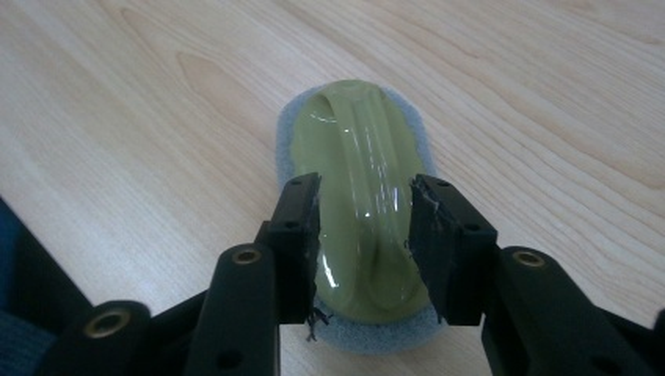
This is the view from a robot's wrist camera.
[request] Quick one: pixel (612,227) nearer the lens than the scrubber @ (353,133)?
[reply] No
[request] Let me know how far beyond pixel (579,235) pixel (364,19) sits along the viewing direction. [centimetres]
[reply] 5.2
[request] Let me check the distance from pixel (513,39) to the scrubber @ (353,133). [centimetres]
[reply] 15.9
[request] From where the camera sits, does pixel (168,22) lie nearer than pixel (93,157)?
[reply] No
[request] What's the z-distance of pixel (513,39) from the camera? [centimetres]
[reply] 23.1
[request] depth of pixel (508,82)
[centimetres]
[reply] 21.8
